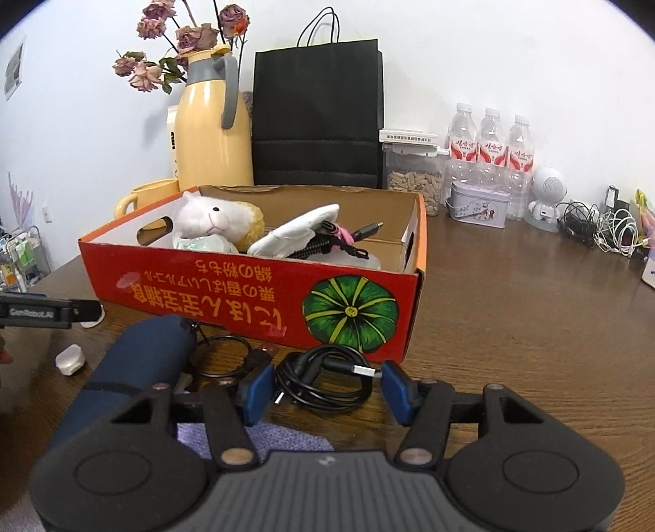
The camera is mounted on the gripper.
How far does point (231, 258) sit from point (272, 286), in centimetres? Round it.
3
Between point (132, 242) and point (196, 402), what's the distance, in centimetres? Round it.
31
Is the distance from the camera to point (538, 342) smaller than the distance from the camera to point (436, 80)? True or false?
True.
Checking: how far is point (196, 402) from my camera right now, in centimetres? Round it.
9
